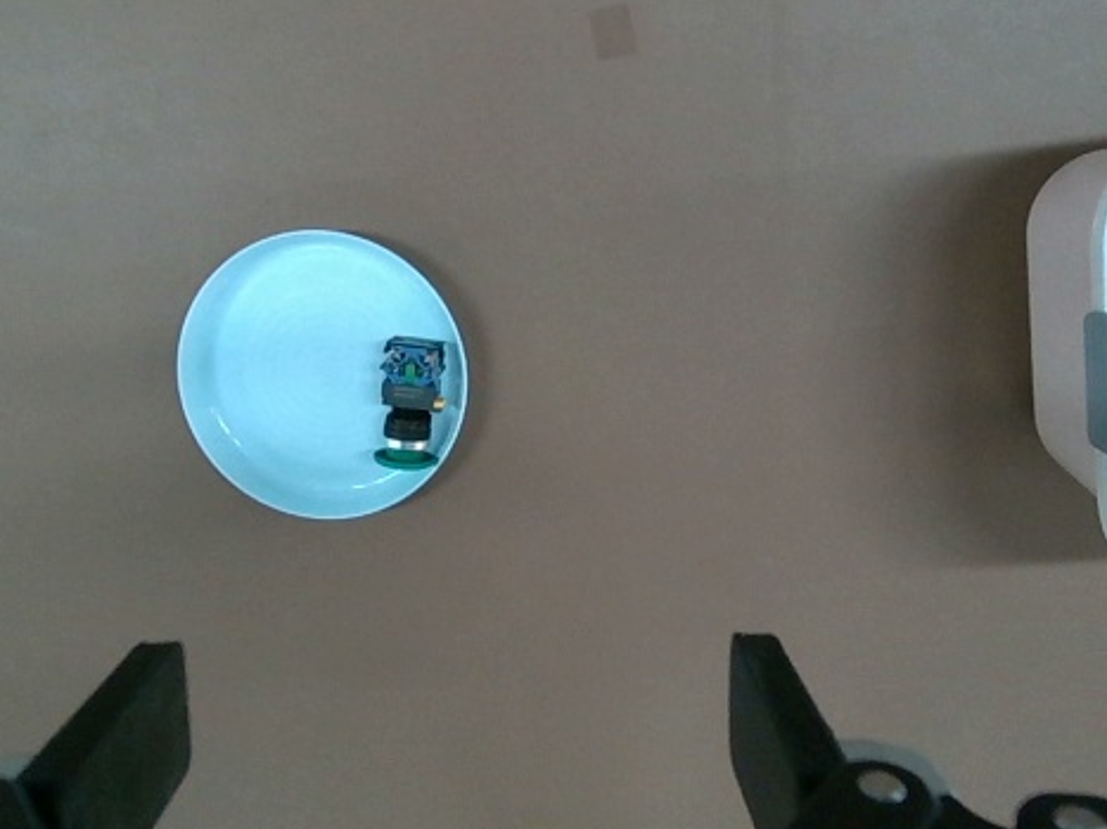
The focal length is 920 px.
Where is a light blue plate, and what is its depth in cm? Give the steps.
Position in the image: (328, 375)
Edge pixels: (176, 375), (468, 375)
Size in the image = 468 - 176 = 292 px
Actual size: about 18.5 cm
Distance = focal length * actual size / size in the image = 920 * 18.5 / 292 = 58.3 cm
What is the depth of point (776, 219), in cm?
55.2
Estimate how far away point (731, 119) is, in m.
0.55
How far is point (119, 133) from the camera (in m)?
0.58
